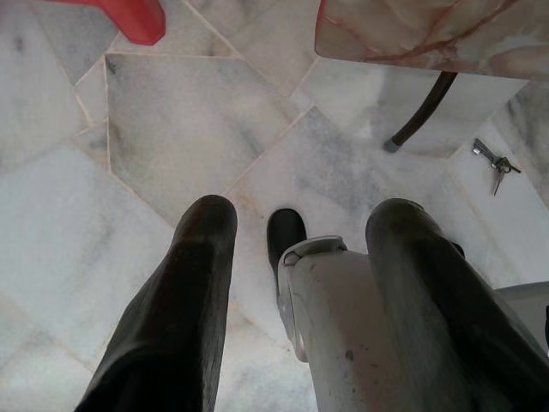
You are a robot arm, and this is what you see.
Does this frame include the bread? No.
Looking at this photo, would you say the spot at x=361, y=40 is nearer to the camera than the floor at pixel x=496, y=160? Yes.
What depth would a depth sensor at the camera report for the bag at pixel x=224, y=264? I'd need a view that shows the bag, and this one doesn't.
